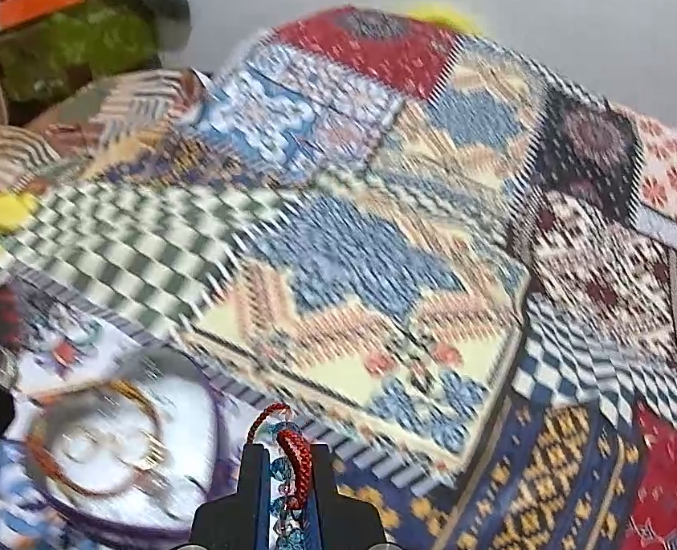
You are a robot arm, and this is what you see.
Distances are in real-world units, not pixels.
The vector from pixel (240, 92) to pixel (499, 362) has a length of 454 millimeters.
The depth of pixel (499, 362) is 267 millimeters.
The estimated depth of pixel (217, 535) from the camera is 78 millimeters.
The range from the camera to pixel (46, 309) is 292 millimeters.
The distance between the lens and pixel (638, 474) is 208 millimeters.
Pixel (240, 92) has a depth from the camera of 568 millimeters.
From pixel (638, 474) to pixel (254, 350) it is 219 millimeters.
